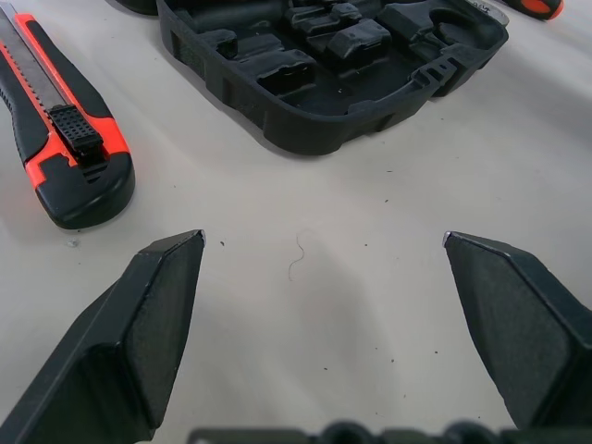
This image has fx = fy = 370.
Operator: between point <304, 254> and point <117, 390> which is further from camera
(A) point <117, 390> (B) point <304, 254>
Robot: B
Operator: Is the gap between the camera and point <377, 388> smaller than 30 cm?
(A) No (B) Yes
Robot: B
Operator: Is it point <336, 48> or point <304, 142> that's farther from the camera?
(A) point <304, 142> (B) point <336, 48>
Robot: B
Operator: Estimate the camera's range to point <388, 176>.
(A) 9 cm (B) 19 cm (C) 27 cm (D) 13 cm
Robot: B
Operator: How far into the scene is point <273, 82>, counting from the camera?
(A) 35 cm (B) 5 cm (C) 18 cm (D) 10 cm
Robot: C
